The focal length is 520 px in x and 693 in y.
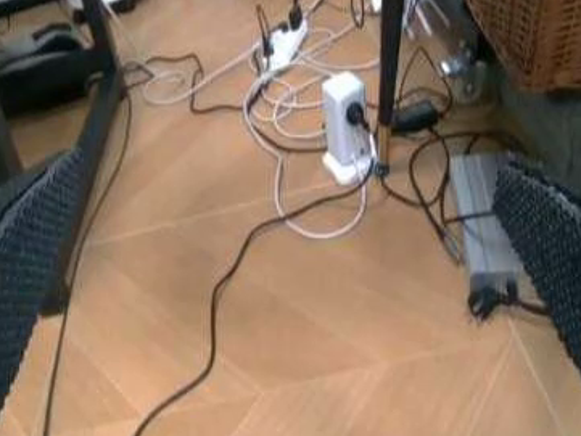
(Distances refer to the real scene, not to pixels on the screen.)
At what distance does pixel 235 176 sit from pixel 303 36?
1.838 feet

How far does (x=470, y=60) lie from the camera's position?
3.962 feet

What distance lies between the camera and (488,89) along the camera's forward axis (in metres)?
1.247

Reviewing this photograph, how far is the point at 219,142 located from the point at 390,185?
1.539ft

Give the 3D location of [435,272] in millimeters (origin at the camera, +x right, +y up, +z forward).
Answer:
(256, -70, 956)

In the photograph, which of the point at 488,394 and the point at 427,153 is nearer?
the point at 488,394

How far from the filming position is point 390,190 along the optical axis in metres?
1.114

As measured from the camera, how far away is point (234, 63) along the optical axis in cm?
162.6

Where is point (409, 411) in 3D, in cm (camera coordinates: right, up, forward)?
(17.4, -21.0, 79.9)

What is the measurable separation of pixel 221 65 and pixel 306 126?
461mm

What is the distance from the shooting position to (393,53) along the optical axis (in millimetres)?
989

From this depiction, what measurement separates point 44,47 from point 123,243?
2.263 feet

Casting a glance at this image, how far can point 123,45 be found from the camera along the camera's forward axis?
191.8 centimetres

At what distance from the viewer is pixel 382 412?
31.68 inches

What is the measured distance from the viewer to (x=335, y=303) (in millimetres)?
949

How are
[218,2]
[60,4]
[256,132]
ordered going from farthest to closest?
1. [60,4]
2. [218,2]
3. [256,132]

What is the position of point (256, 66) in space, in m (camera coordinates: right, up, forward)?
(-0.102, 0.354, 1.591)

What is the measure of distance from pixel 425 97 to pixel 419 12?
38.0cm

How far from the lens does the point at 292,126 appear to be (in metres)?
1.342

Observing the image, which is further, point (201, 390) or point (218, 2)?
point (218, 2)

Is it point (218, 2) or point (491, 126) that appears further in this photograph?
point (218, 2)

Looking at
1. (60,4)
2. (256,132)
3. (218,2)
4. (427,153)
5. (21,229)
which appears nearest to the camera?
(21,229)

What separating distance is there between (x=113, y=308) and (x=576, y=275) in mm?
1024
